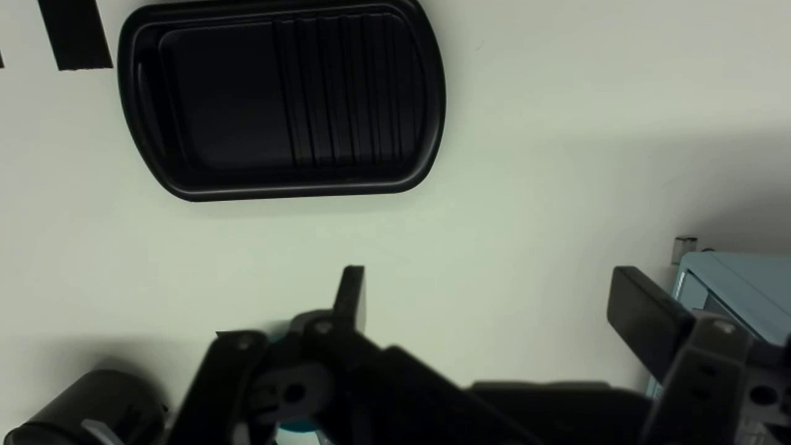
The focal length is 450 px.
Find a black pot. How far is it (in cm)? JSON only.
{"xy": [108, 398], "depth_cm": 45.5}
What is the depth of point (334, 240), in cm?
42.6
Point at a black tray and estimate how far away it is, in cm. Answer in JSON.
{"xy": [278, 99], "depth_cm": 38.0}
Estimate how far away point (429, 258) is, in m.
0.425
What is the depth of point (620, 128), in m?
0.369
